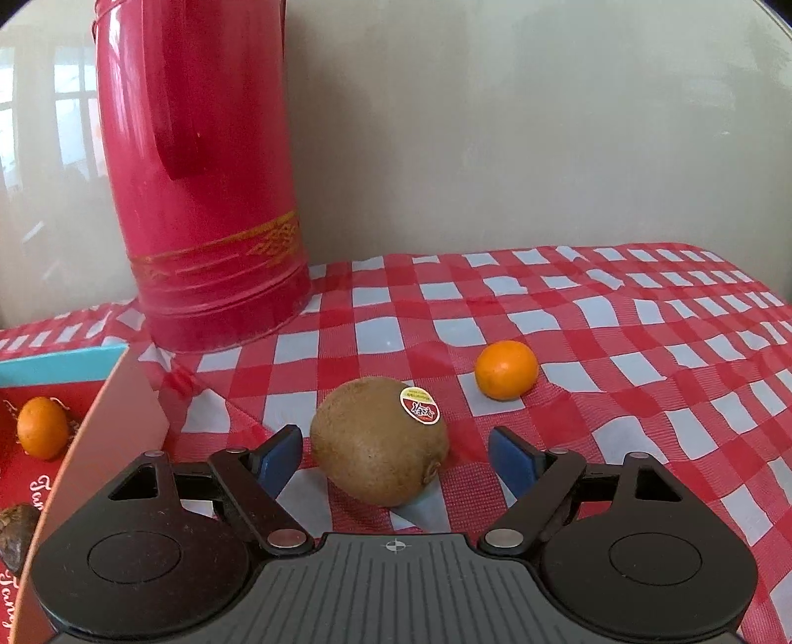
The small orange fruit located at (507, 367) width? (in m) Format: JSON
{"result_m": 0.035}
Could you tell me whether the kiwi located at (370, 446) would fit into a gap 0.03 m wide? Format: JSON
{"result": false}
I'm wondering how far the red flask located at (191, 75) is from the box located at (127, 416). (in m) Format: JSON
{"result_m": 0.186}
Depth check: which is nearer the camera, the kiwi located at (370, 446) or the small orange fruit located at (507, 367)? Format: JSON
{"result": "kiwi"}
